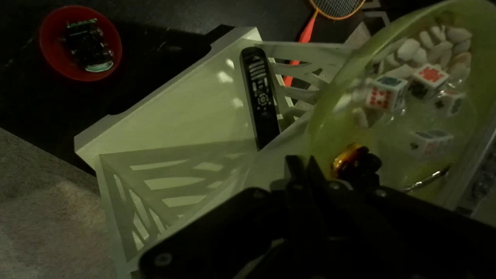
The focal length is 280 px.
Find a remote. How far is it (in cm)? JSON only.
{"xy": [259, 85], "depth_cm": 58.6}
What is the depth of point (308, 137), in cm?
16.1
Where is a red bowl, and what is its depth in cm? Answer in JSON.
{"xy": [71, 14], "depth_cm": 46.9}
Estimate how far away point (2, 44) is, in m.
0.466
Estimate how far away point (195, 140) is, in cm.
59.6
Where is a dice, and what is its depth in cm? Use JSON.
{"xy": [384, 98], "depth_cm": 16.6}
